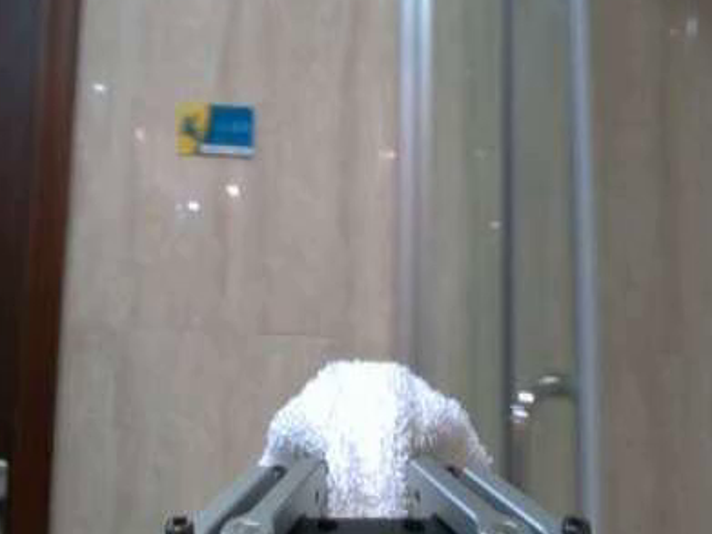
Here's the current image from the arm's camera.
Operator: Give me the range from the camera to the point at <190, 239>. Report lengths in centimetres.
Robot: 89.4
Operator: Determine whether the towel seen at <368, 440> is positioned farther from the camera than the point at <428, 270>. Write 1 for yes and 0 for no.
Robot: 0
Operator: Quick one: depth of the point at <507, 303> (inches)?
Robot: 21.8
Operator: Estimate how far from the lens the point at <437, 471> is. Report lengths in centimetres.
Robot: 17.4
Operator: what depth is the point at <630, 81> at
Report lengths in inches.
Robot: 39.8
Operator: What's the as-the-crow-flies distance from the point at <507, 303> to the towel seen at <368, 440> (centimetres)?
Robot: 39.5
